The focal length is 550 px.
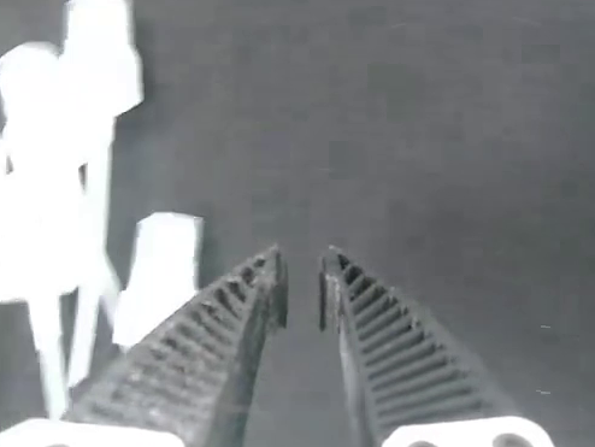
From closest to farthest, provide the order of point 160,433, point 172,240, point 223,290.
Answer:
point 160,433
point 223,290
point 172,240

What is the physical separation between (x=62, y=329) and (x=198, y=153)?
0.08 meters

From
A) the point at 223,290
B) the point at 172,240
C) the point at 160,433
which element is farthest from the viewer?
the point at 172,240

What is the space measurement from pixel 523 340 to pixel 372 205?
0.07m

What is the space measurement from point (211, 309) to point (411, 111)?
130mm

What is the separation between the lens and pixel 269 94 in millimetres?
210

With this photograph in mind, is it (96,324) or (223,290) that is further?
(96,324)

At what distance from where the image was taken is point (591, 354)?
0.20 meters

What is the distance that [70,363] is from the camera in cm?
19.3

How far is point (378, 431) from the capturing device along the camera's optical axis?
0.09 metres

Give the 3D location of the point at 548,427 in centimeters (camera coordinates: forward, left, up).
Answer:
(19.2, -8.8, -7.1)

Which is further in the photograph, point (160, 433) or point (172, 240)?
point (172, 240)

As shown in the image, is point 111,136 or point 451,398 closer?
point 451,398

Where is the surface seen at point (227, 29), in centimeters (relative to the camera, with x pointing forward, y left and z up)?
(21.4, 2.8, 7.7)

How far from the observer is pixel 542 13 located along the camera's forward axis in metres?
0.21

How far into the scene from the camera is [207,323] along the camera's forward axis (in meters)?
0.11

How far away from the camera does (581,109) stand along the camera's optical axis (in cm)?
20.7

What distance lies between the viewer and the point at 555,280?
19.9cm

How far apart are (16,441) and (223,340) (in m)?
0.04

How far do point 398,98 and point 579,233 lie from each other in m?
0.09

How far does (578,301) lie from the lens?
0.20 meters

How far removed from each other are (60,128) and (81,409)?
138 millimetres

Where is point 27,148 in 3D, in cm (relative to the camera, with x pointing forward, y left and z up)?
(19.5, 9.4, 2.6)
